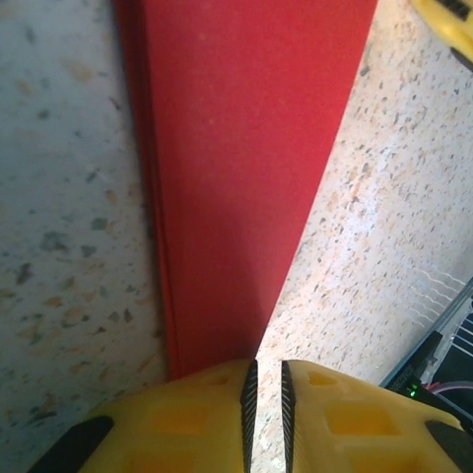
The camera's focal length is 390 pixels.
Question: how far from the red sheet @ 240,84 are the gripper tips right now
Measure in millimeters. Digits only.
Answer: 68

